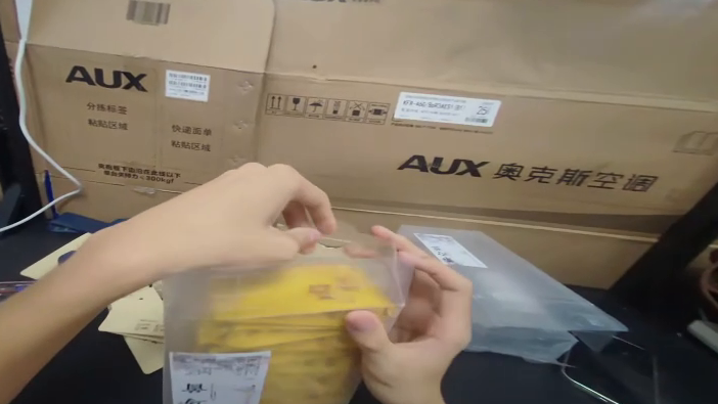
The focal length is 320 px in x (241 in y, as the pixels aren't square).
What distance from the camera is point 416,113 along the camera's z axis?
510mm

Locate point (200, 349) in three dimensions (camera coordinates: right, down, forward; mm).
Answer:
(-94, 118, 178)

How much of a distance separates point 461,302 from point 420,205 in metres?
0.352

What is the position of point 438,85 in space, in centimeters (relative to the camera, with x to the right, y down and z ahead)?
(10.6, -22.0, 50.3)

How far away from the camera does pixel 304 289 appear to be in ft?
0.699

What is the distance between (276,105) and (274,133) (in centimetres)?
5.3

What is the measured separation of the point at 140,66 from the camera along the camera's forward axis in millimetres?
397

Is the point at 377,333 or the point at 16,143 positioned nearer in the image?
the point at 377,333

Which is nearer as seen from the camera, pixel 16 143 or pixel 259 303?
pixel 259 303

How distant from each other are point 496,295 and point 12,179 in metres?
0.814

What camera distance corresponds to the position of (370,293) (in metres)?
0.230

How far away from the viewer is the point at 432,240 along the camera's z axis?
0.546 metres

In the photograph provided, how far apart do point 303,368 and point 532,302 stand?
1.176 feet

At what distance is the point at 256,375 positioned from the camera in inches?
8.08

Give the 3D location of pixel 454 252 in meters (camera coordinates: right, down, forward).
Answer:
(0.128, 0.095, 0.525)

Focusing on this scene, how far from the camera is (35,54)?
13.96 inches

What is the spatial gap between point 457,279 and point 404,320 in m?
0.071

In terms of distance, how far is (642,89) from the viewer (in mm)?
571

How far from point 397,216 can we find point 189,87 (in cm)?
42.7

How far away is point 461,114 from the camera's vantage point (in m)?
0.526
